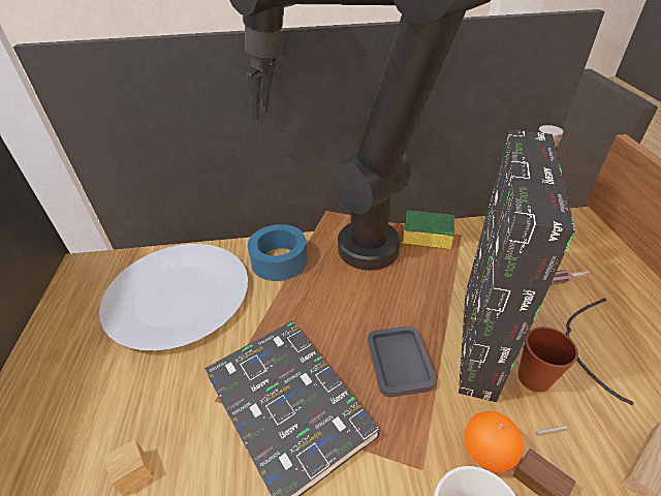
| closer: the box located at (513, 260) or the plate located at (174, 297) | the box |
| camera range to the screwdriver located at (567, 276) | 29 in |
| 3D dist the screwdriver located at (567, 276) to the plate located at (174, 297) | 28 in |
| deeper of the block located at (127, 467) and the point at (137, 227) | the point at (137, 227) |
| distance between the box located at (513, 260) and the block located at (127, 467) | 20 in |
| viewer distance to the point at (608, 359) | 25 in |
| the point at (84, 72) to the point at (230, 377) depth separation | 9 in |
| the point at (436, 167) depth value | 42 in |
